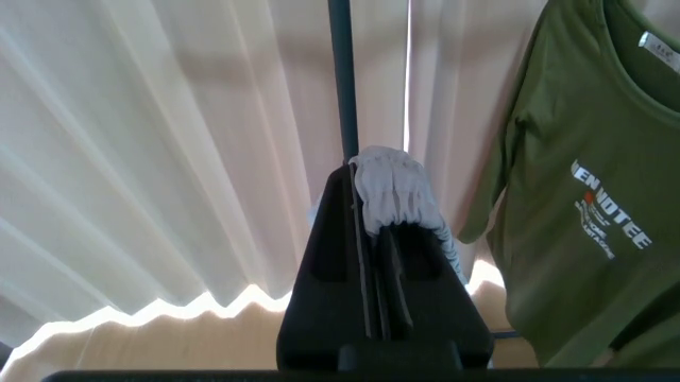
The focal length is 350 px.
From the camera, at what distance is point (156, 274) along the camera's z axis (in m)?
0.94

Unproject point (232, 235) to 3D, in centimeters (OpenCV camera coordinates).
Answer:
(-25.7, 11.0, 83.5)

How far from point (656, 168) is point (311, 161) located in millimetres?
489

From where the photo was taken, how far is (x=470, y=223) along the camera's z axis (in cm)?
85.7

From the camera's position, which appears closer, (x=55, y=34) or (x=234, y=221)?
(x=55, y=34)

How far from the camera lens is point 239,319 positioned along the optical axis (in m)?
1.16

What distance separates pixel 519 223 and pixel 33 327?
1473 millimetres

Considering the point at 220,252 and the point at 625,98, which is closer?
the point at 625,98

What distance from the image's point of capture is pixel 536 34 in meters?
0.52

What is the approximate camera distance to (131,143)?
1.984 feet

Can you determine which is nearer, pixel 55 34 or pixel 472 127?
pixel 55 34

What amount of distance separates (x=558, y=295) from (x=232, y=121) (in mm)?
585

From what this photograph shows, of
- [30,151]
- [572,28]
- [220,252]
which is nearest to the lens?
[572,28]

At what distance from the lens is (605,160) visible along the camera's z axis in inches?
15.78

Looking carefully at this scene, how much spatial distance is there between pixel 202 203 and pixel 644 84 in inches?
28.30

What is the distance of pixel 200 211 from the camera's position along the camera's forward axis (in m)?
0.74

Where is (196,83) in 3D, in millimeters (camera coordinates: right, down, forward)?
(-220, -165, 531)

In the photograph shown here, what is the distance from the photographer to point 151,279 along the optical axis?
3.156ft

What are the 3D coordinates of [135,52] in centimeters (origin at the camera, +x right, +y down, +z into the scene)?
(-29.1, -19.7, 49.1)

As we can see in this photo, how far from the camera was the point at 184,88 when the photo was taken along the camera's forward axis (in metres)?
0.54

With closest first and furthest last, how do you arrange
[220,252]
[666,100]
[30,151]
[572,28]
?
[666,100], [572,28], [30,151], [220,252]

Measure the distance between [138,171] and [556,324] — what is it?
76.3cm

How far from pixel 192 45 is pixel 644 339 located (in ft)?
2.12
